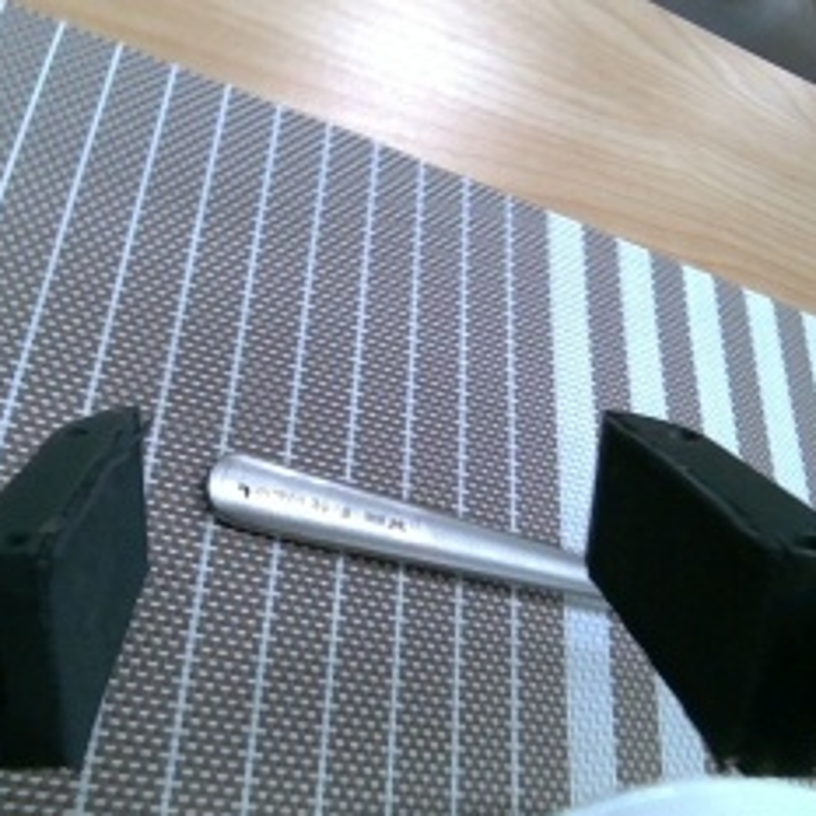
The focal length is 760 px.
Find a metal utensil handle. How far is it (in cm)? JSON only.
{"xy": [274, 499], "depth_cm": 14.1}
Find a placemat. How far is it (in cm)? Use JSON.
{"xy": [117, 236], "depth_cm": 15.3}
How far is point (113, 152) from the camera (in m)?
0.161
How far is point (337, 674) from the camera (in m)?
0.135
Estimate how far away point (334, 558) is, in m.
0.144
